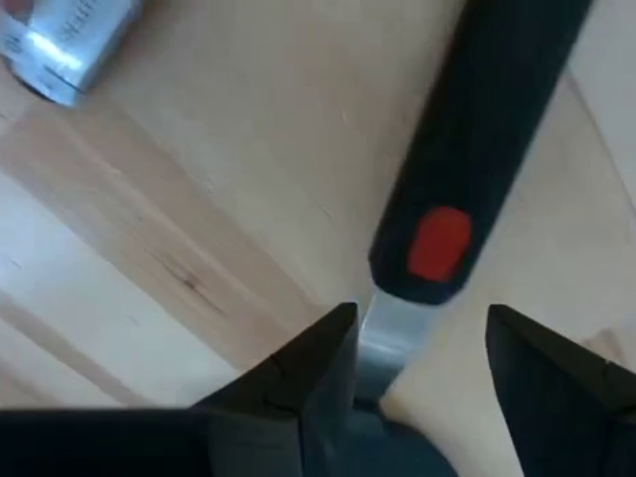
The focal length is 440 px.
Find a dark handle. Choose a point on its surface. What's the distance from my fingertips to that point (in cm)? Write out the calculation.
Where the fingertips would meet: pixel (425, 321), depth ≈ 10.9 cm
Dark handle: pixel (515, 34), depth ≈ 8.6 cm
Forward = object depth - fingertip depth = 8.6 - 10.9 = -2.3 cm
Right of the fingertips ≈ 1.6 cm
Down from the fingertips ≈ -6.0 cm
Distance = sqrt(forward^2 + right^2 + down^2) = sqrt((-2.3)^2 + 1.6^2 + (-6.0)^2) = 6.6 cm
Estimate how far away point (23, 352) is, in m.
0.145
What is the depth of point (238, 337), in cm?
14.4
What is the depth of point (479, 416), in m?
0.164
